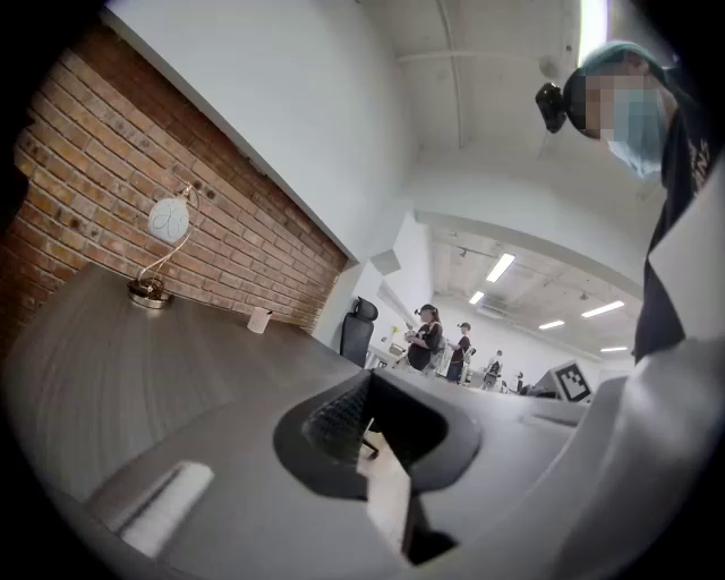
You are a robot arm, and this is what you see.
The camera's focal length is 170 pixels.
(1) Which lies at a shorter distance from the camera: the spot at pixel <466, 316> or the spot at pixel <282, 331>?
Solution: The spot at pixel <282, 331>
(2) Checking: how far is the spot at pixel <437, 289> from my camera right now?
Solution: 534.9 cm
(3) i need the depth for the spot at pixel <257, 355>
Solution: 52.3 cm
